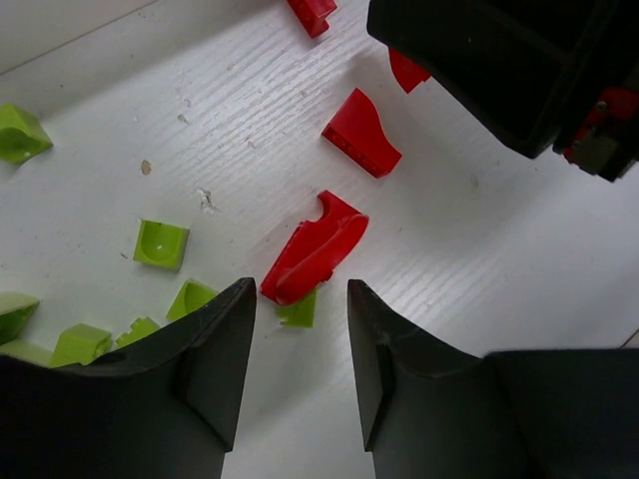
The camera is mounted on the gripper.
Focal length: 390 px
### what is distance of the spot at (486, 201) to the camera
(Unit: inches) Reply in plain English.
Depth: 7.2 inches.

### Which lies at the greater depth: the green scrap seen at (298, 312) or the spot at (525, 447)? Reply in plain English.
It would be the green scrap seen at (298, 312).

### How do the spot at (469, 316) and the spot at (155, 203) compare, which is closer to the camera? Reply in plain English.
The spot at (155, 203) is closer.

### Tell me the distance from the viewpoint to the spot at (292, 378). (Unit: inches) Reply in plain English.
6.6 inches or so.

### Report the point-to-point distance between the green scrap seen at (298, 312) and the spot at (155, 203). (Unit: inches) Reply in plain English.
About 2.9 inches, straight-line.

